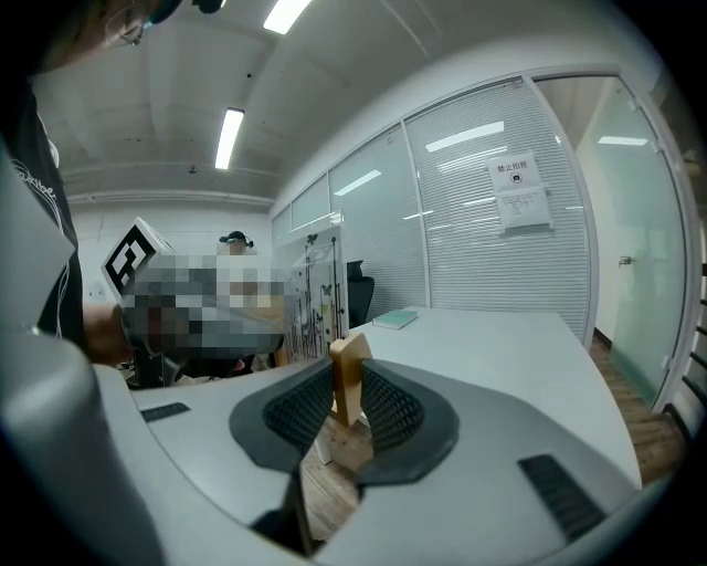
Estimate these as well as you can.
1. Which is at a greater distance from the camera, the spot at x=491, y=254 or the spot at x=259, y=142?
the spot at x=259, y=142
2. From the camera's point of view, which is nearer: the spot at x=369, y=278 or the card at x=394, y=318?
the card at x=394, y=318
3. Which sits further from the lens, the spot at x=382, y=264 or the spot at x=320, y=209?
the spot at x=320, y=209
